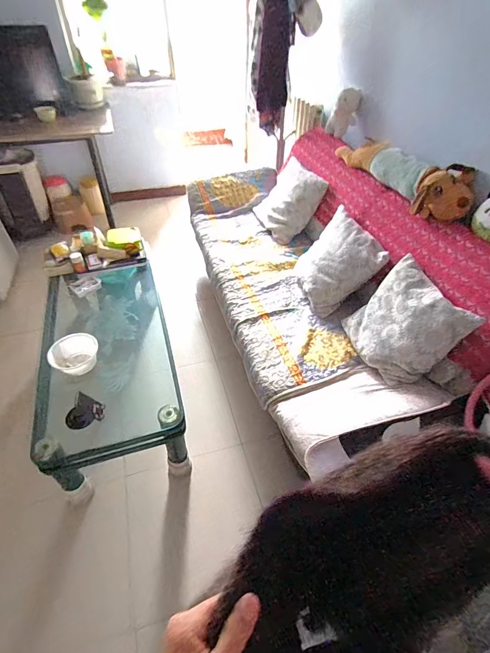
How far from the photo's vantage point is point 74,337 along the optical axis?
4.431ft

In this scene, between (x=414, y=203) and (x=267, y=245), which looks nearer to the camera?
(x=414, y=203)

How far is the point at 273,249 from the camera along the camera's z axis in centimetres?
205.7

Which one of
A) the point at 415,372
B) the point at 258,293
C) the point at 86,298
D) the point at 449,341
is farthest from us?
the point at 86,298

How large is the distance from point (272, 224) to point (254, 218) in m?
0.17

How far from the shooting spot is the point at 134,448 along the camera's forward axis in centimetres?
122.6

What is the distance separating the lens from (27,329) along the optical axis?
242.9 cm

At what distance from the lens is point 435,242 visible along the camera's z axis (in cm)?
134.8

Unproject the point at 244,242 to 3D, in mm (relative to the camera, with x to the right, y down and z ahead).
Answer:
(-1, -494, 2068)

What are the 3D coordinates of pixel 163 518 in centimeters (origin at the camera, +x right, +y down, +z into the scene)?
(-32.6, 76.8, 139.0)

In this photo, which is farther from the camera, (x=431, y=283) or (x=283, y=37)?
(x=283, y=37)

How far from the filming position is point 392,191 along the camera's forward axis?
1.53 metres

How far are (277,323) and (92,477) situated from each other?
1.01 metres

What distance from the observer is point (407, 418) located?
46.14 inches

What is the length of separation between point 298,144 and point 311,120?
0.692 ft

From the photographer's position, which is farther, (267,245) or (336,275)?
(267,245)

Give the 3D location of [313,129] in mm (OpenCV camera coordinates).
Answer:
(453, -1300, 2306)

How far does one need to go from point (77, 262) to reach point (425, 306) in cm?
159.7

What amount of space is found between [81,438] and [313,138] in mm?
2057

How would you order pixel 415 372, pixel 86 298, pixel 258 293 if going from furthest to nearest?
pixel 86 298, pixel 258 293, pixel 415 372

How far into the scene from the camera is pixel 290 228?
6.640 ft

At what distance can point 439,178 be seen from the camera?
1.36 meters

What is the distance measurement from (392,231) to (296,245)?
632mm
